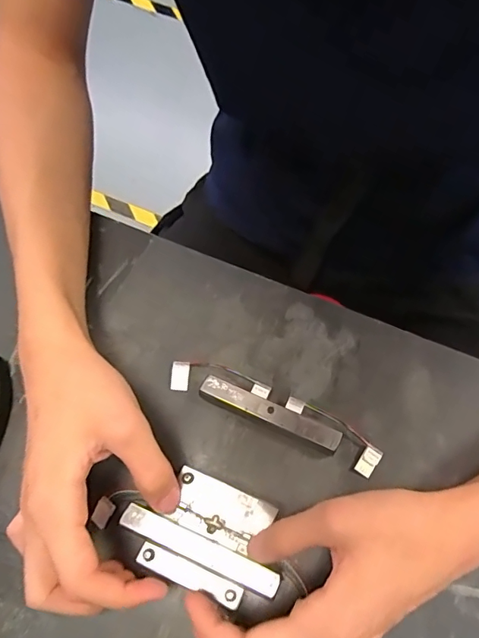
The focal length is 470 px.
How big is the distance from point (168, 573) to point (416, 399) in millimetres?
195

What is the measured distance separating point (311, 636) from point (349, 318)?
0.686 feet

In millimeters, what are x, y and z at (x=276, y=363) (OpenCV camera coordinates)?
(27, 32, 333)

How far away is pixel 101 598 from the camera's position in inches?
8.99

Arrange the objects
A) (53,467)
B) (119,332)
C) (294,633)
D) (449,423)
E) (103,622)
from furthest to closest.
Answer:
(119,332)
(449,423)
(103,622)
(53,467)
(294,633)

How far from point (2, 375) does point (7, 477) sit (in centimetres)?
7.0

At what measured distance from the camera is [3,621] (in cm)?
27.9

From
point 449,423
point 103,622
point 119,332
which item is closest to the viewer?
point 103,622

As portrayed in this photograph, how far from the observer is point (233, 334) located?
343 mm

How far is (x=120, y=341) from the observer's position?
34.8cm

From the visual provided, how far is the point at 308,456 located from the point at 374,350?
9.1 cm

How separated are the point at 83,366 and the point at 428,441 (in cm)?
22.4

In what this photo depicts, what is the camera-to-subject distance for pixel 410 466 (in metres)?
0.296

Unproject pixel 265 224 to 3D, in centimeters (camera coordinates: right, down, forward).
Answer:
(2.8, -9.5, 49.7)

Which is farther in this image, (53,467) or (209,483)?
(209,483)

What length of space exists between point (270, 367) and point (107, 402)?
121 mm

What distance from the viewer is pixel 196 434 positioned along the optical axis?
316 millimetres

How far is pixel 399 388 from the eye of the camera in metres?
0.321

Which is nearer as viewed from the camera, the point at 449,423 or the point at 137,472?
the point at 137,472

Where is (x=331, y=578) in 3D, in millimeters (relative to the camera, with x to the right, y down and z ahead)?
(45, 129, 219)

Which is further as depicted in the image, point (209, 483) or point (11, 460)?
point (11, 460)

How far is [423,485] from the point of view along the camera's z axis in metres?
0.290

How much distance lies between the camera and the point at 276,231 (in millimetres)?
490
